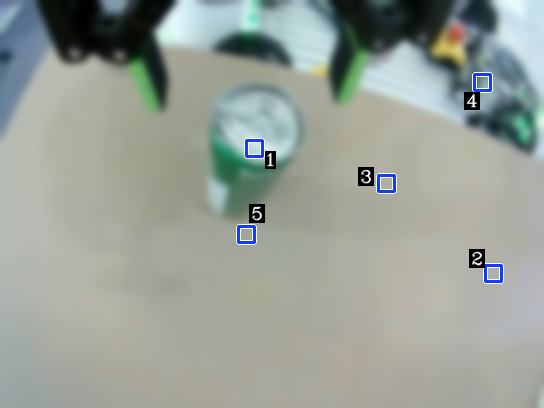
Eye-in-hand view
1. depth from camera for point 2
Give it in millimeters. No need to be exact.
296 mm
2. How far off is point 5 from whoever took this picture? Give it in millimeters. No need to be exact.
256 mm
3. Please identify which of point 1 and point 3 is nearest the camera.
Point 1
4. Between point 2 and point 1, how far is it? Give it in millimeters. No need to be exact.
336 mm
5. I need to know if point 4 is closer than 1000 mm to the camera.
Yes
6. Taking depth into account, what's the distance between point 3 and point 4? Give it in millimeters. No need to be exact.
537 mm
